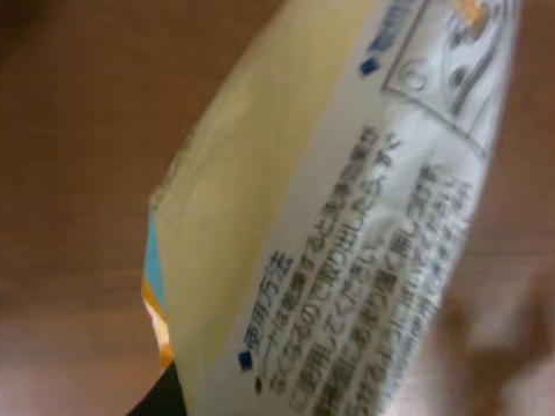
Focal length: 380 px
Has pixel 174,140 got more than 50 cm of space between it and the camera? nope
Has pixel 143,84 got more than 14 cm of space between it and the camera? yep
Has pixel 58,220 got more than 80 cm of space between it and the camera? nope
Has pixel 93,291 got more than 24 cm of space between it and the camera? yep
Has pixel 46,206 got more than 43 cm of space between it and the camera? nope
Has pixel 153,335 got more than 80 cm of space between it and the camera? nope
